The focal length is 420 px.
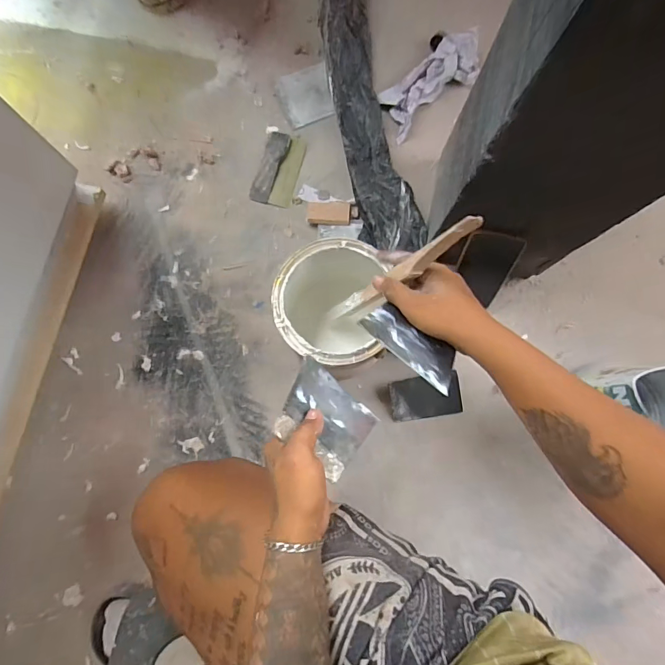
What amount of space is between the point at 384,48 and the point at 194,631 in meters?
1.043

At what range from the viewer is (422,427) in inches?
28.06

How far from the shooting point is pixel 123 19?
2.853 ft

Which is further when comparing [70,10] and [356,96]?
[70,10]

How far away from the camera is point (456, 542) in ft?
2.287

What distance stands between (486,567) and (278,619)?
51.0cm

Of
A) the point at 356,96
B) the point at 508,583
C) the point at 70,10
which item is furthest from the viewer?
the point at 70,10

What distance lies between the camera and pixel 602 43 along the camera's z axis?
463mm

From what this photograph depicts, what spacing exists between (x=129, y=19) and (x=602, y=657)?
4.754 ft

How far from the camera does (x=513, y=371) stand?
386 millimetres

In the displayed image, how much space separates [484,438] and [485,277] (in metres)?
0.272

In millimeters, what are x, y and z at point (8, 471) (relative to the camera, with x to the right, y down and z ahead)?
(-521, 223, 673)

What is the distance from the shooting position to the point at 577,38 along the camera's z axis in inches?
18.94

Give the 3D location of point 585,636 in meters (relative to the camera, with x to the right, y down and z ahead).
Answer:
(0.410, 0.493, 0.679)

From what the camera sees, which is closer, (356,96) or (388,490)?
(388,490)

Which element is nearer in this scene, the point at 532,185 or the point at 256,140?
the point at 532,185

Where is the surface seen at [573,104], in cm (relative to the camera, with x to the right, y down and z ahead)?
(29.3, -27.8, 50.9)

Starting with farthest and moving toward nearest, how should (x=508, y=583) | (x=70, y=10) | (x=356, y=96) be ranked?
(x=70, y=10) → (x=356, y=96) → (x=508, y=583)

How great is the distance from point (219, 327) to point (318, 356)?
0.966ft

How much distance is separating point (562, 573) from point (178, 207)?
0.927 metres

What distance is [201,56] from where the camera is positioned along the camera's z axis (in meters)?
0.856

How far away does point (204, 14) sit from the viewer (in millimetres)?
878

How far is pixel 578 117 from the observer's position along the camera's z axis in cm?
51.1
